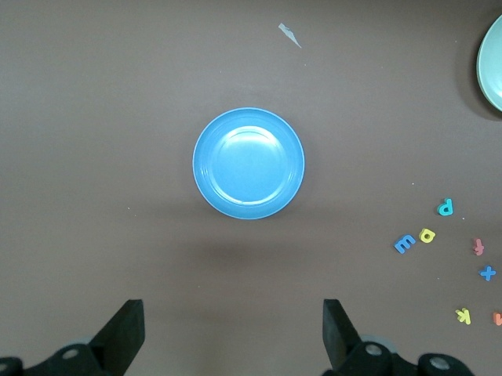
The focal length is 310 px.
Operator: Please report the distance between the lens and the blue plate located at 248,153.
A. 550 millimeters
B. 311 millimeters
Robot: A
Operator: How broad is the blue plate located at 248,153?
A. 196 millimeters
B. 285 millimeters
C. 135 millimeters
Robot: A
